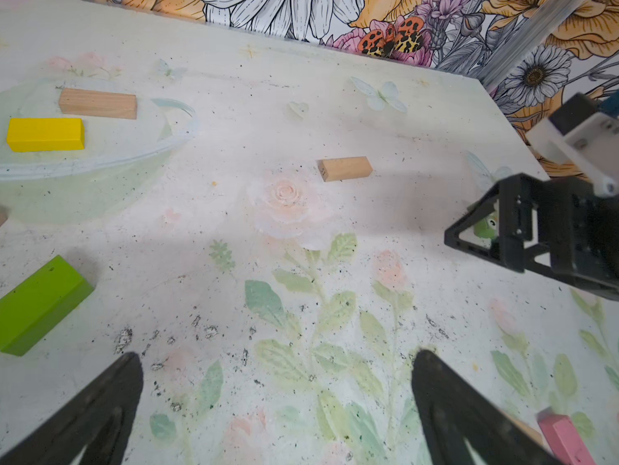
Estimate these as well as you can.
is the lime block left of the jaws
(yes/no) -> yes
